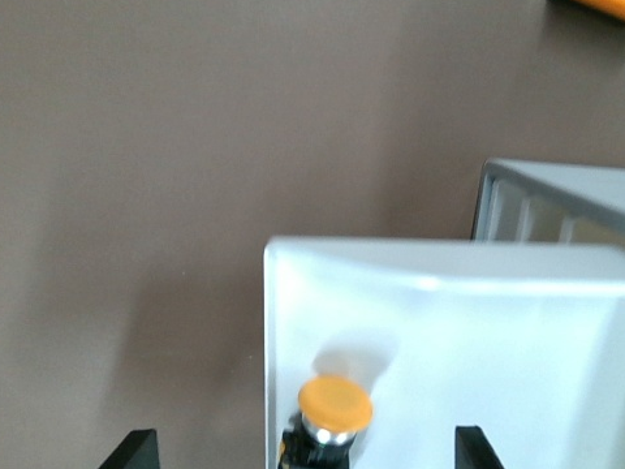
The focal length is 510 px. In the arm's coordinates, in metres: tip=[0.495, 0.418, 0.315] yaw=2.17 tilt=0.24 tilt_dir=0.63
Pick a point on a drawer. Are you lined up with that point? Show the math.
Drawer: at (508, 356)
Going straight down, the gripper lands at: (313, 320)
Gap right in the image ≈ 0.092 m
Gap up in the image ≈ -0.018 m
Image right, in the arm's axes = (cos(yaw), sin(yaw)) = (cos(2.17), sin(2.17)) = (-0.564, 0.826)
Image up, in the arm's axes = (-sin(yaw), cos(yaw)) = (-0.826, -0.564)
Move = gap right × image right + gap up × image up = 0.092 × (-0.564, 0.826) + (-0.018) × (-0.826, -0.564) = (-0.037, 0.086) m
Target = tip + move = (0.495, 0.418) + (-0.037, 0.086) = (0.458, 0.504) m
Length of the move = √((-0.037)² + 0.086²) = 0.094 m
Lined up (within 0.02 m)? 0.094 ≥ 0.02, so no
